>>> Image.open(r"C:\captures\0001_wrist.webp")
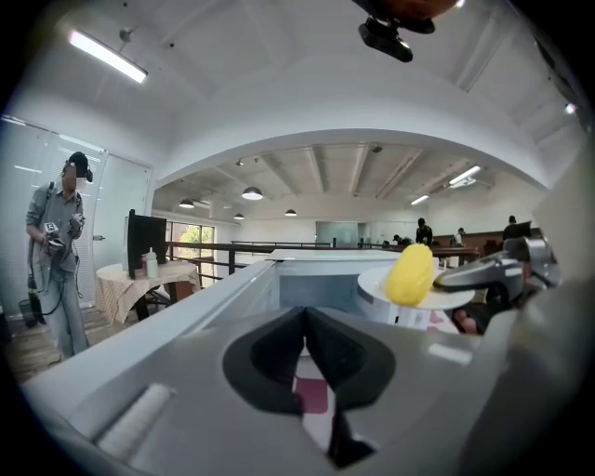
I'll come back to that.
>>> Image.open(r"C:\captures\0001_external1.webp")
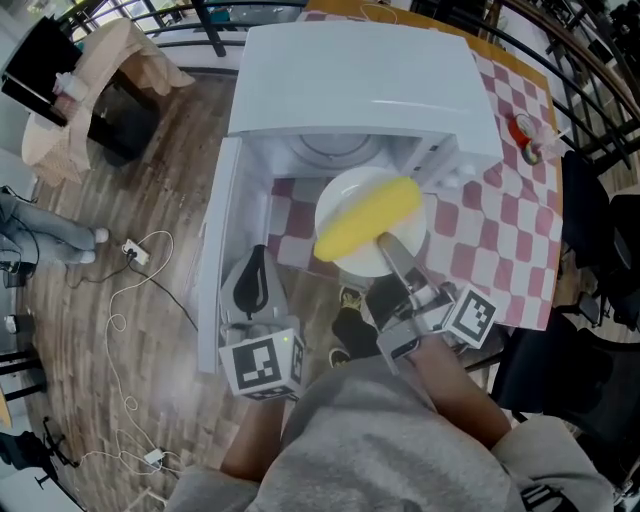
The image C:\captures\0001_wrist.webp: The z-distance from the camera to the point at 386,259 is 0.30 m.
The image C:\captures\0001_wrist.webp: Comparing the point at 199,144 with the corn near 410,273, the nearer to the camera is the corn near 410,273.
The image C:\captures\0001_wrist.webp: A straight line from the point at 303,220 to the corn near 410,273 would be 4.79 m long.
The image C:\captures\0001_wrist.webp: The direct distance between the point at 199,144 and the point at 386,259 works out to 2.57 m.
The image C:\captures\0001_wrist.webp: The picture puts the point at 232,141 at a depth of 1.43 m.
